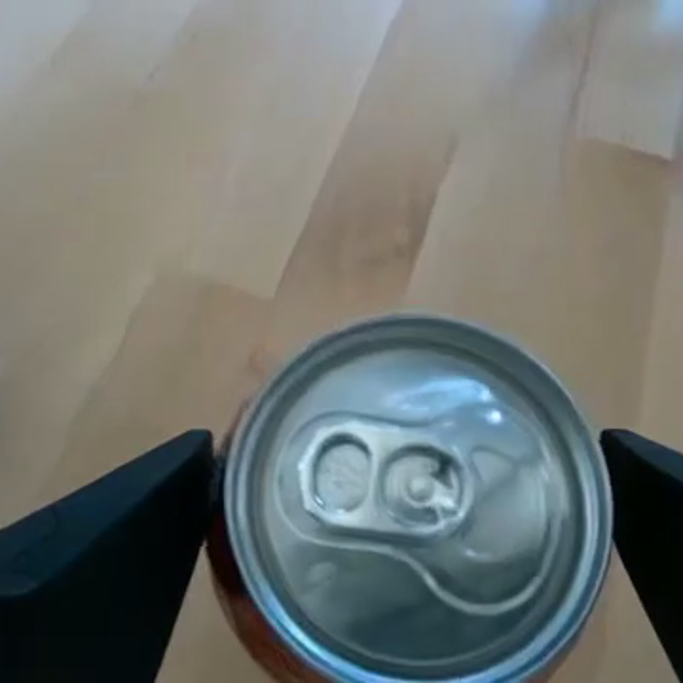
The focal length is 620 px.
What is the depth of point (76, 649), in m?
0.064
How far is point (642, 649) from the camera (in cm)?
18.9
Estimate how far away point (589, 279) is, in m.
0.242
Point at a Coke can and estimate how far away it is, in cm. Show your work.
Position in the image: (410, 543)
Edges: (224, 498), (609, 498)
Size in the image = 609 - 224 = 385 px
Actual size ≈ 5.6 cm
Distance from the camera = focal length · actual size / size in the image = 620 · 5.6 / 385 = 9.0 cm
